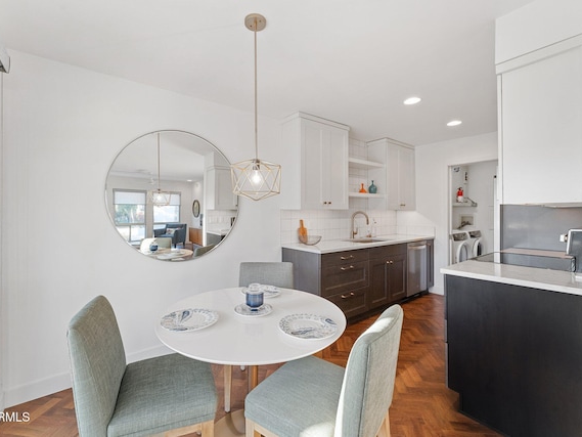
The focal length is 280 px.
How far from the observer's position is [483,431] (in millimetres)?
1672

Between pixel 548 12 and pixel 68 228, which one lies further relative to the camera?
pixel 68 228

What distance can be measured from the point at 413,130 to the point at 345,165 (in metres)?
1.07

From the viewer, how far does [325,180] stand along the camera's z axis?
335 cm

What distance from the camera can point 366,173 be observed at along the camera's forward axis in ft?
14.3

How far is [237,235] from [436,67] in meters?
2.21

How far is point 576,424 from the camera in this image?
4.54 feet

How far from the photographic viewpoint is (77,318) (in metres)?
1.09

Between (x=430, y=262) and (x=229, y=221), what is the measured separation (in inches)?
127

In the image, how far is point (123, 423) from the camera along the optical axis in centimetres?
109

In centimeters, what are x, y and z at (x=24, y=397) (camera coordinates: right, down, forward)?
(-180, 121, 187)

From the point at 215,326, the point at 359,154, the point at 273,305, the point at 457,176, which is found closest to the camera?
the point at 215,326

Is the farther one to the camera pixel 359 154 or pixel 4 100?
pixel 359 154

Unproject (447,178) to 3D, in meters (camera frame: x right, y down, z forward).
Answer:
(2.29, -0.58, 4.24)

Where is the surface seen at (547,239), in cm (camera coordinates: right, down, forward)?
(246, 21, 280)

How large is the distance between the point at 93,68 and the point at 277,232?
2186 millimetres

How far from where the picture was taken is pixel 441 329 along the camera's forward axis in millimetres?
3133

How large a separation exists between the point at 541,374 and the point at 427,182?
3386mm

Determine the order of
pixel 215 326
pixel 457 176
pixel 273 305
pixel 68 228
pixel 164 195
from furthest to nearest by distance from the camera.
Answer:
pixel 457 176
pixel 164 195
pixel 68 228
pixel 273 305
pixel 215 326

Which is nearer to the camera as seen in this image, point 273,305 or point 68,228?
point 273,305

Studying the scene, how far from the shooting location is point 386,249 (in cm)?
364

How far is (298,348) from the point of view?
3.86 feet

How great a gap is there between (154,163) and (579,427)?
3.08 m
